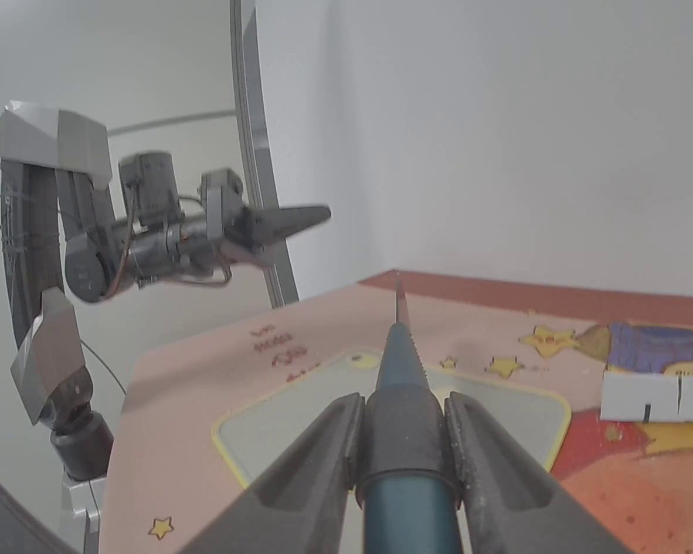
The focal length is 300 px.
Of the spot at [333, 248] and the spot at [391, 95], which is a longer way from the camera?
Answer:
the spot at [333, 248]
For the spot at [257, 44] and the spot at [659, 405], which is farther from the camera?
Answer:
the spot at [257, 44]
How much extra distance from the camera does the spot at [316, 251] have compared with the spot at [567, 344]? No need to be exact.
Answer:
36 inches
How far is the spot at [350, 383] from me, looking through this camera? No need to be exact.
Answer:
12 inches
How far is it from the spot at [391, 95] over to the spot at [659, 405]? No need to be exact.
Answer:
28 inches
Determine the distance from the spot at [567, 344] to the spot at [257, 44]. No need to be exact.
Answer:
71 inches
